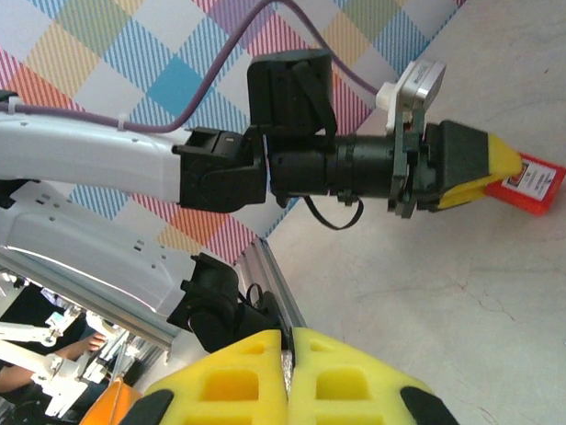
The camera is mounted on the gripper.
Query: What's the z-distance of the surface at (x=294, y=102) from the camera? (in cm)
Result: 28.1 cm
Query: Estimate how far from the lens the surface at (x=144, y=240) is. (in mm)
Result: 405 mm
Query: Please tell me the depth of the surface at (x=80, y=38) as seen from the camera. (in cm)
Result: 59.3 cm
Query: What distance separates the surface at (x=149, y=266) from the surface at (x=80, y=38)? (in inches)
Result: 17.7 in
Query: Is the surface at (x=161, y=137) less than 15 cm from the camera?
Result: No
